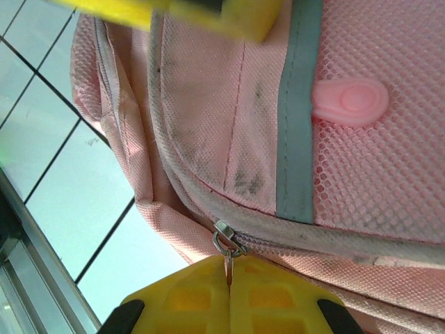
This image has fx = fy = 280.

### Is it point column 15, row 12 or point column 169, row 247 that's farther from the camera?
point column 15, row 12

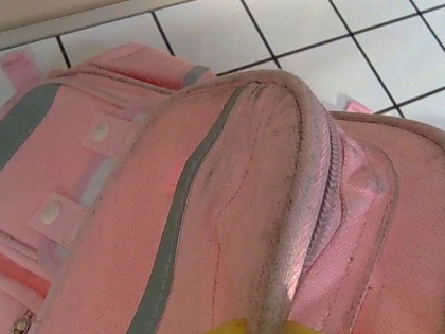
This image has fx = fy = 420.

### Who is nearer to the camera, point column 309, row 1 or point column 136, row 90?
point column 136, row 90

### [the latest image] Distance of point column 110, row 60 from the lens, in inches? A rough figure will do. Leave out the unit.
16

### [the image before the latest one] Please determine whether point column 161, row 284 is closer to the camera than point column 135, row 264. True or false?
true

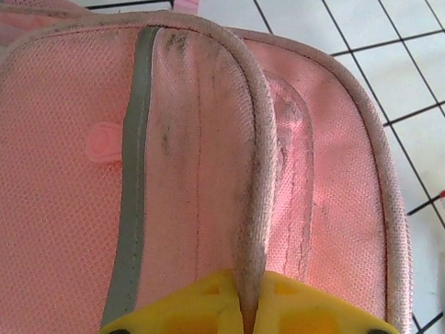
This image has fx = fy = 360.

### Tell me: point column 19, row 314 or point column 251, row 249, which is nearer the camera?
point column 251, row 249

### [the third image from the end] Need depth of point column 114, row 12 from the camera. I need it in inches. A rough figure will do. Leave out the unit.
4

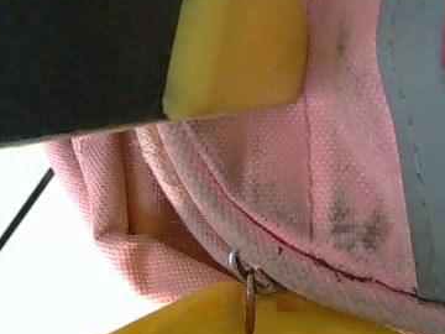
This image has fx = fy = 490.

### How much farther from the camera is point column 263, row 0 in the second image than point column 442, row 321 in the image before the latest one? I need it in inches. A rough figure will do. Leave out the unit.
5

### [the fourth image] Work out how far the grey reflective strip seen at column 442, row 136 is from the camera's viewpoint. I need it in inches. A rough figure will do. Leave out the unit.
3

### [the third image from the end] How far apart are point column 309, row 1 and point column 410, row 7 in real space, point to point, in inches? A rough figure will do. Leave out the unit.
5

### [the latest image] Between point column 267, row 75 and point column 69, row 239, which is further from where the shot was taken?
point column 69, row 239

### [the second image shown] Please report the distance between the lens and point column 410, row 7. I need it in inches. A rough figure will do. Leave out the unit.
20

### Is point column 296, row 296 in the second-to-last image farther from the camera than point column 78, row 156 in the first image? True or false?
false

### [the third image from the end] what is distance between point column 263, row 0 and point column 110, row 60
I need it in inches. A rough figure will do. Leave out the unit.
7

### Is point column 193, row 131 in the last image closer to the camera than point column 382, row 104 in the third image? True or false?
true

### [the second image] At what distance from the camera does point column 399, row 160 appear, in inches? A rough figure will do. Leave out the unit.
5

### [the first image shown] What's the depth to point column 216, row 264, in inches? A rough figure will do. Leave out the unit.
3

